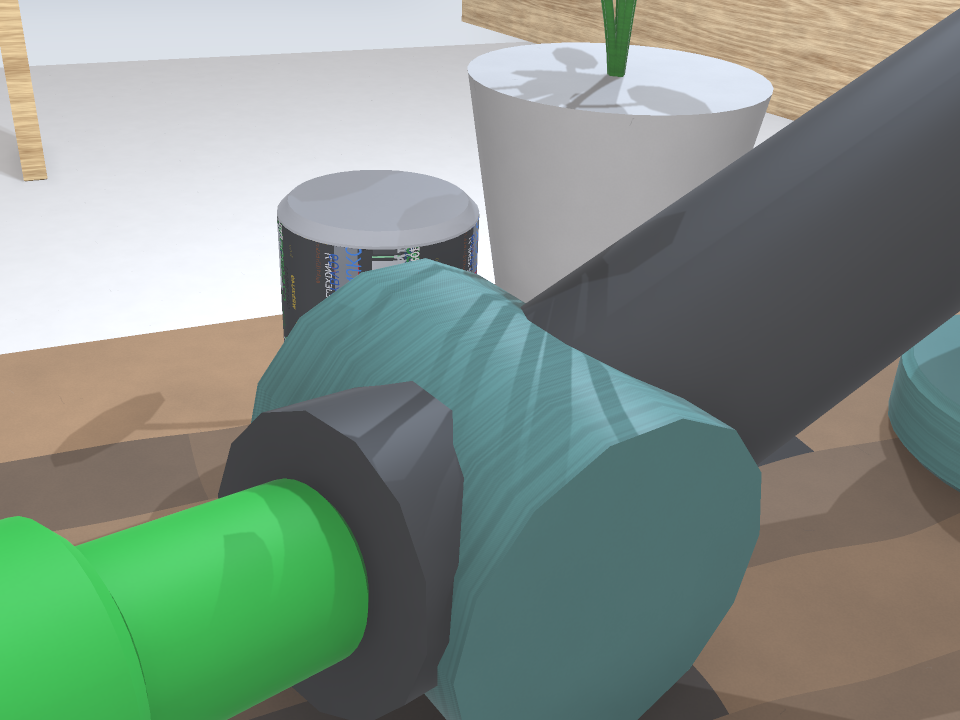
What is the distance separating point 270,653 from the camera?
22.6 centimetres

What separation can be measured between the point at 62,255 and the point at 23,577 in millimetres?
2515

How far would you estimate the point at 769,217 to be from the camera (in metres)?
0.301

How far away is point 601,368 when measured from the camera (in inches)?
10.87

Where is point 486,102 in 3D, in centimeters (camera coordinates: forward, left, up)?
(46.1, -0.3, 11.5)

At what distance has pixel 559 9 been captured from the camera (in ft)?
15.571

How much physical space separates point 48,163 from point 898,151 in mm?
3184

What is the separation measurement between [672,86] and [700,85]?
1.4cm

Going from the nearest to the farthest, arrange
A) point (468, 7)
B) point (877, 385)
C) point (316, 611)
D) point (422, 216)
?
point (316, 611), point (422, 216), point (877, 385), point (468, 7)

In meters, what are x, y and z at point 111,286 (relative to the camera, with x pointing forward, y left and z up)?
(2.365, 0.844, 0.168)

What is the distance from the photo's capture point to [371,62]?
4450mm

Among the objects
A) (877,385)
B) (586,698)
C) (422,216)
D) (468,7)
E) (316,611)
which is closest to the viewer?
(316,611)

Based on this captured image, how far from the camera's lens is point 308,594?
233 millimetres

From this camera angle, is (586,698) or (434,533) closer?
(434,533)

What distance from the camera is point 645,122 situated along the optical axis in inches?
16.80

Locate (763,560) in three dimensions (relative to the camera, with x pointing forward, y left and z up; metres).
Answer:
(0.377, -0.104, -0.073)

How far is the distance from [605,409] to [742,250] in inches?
2.92

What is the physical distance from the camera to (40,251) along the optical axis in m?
2.524

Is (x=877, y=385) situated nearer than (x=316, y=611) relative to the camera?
No

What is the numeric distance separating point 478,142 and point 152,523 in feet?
0.993

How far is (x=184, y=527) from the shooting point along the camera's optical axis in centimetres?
22.9

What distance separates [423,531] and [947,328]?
1.090 ft
